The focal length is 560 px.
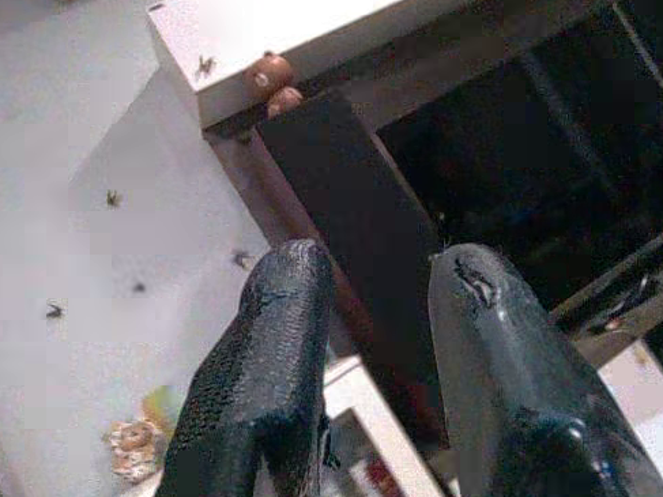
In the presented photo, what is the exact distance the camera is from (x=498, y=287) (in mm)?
77

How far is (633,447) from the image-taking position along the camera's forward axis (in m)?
0.06

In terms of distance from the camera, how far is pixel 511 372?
6.5 cm

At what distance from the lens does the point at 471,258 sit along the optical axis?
8.5 centimetres

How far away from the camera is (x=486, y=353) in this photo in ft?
0.23

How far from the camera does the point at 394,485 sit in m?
1.09

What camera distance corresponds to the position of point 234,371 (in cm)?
6.4

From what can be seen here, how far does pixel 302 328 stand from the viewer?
72 millimetres

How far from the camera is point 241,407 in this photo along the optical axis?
61 millimetres

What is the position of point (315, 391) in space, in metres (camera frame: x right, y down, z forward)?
(-0.002, 0.017, 0.066)
